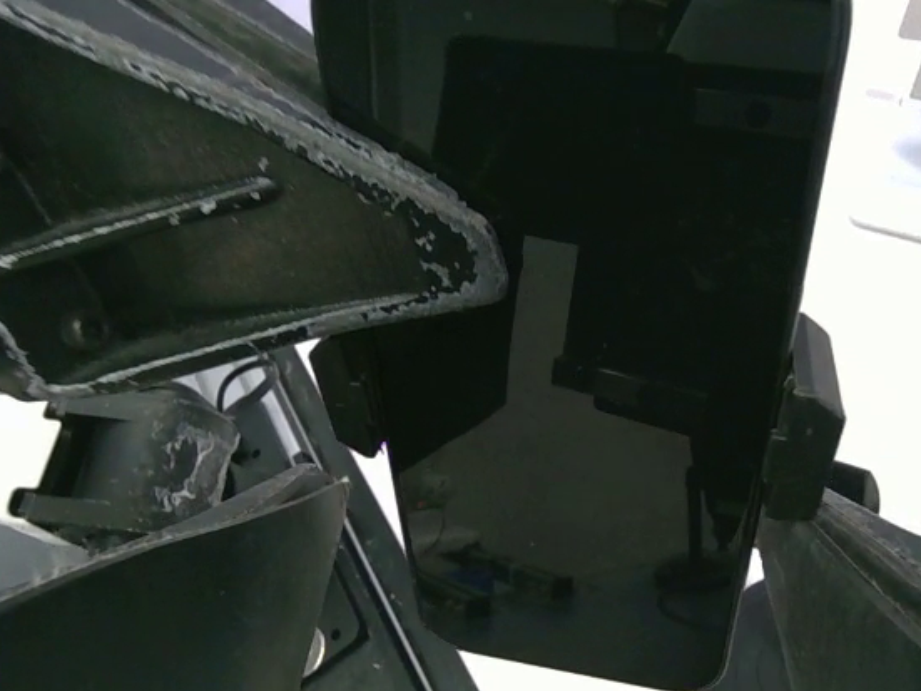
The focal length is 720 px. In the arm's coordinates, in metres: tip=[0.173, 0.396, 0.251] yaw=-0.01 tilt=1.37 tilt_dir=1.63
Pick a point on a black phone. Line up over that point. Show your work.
Black phone: at (570, 405)
Where the gripper would land: (545, 486)
Offset right in the picture ≈ 0.014 m
Offset up in the picture ≈ 0.002 m
Picture right, in the arm's axes = (cos(yaw), sin(yaw)) = (cos(-0.01), sin(-0.01)) = (1.000, -0.010)
Picture up, in the arm's axes = (-sin(yaw), cos(yaw)) = (0.010, 1.000)
Move = offset right × picture right + offset up × picture up = 0.014 × (1.000, -0.010) + 0.002 × (0.010, 1.000) = (0.014, 0.002) m
New position = tip + move = (0.173, 0.396) + (0.014, 0.002) = (0.187, 0.398) m
Distance to move = √(0.014² + 0.002²) = 0.014 m
Lined up already (within 0.02 m)? 0.014 < 0.02, so yes
